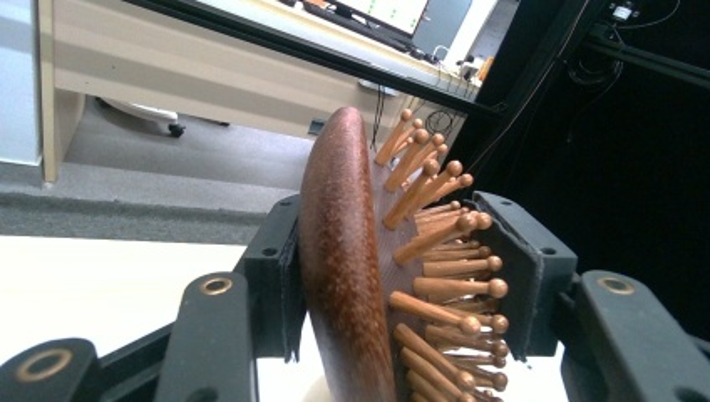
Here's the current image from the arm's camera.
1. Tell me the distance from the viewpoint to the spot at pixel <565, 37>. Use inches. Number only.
44.5
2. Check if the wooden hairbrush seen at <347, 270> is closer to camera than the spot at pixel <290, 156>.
yes
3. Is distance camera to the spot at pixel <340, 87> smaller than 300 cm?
yes
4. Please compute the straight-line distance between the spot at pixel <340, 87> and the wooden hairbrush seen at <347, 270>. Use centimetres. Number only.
134.3
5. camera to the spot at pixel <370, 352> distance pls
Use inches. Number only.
2.6
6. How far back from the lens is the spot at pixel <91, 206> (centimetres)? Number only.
112.8
